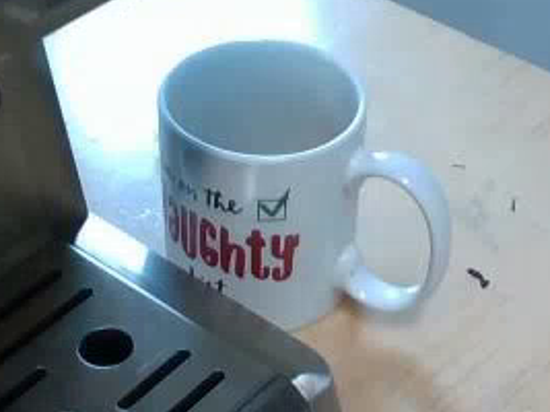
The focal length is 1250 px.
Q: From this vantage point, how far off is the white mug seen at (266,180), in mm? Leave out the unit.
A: 460
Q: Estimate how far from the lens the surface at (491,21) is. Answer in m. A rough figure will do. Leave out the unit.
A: 1.49
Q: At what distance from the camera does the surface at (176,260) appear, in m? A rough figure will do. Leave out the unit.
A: 0.52
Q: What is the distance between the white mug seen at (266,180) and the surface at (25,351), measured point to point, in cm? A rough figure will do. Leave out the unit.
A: 11
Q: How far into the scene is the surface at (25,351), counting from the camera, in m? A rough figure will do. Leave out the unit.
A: 0.43
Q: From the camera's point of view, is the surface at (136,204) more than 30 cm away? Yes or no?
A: yes
